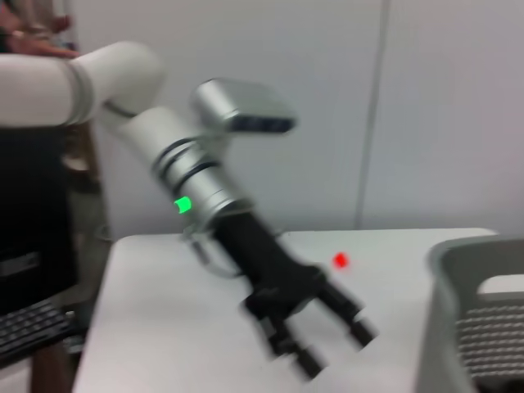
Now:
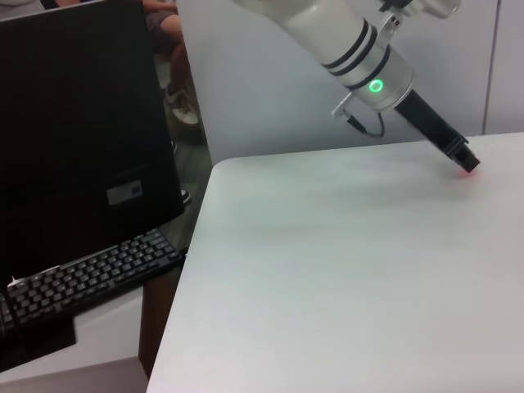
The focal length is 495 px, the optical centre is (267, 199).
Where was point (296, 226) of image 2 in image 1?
[198, 308]
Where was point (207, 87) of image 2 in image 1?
[115, 165]
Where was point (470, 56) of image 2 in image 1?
[349, 160]
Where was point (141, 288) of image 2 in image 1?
[28, 359]
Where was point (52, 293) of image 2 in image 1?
out of view
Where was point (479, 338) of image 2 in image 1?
out of view
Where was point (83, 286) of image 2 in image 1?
out of view
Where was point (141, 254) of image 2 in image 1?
[28, 323]
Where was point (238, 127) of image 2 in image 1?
[143, 203]
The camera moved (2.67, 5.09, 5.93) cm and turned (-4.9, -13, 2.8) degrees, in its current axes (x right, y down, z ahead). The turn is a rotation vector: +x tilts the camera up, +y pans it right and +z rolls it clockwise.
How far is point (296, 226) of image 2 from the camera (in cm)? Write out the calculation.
Same point in image 1: (198, 308)
Lens distortion: small
Corrected for the turn = (198, 308) rotated by (4.9, 13, -2.8) degrees = (315, 264)
Shift in y = 264 - 226 = 38 px
Pixels from centre = 264 - 199 = 65 px
Depth = (focal length * move down - pixels from centre * move ahead) / shift = (495 * 5.09 - 65 * 5.93) / 38 = (2519.55 - 385.45) / 38 = 2134.1 / 38 = 56.2 cm
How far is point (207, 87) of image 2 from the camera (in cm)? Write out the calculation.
Same point in image 1: (115, 165)
Lens distortion: small
Corrected for the turn = (115, 165) rotated by (4.9, 13, -2.8) degrees = (229, 129)
Shift in y = 129 - 87 = 42 px
Pixels from centre = 129 - 199 = -70 px
Depth = (focal length * move down - pixels from centre * move ahead) / shift = (495 * 5.09 - (-70) * 5.93) / 42 = (2519.55 - (-415.1)) / 42 = 2934.65 / 42 = 69.9 cm
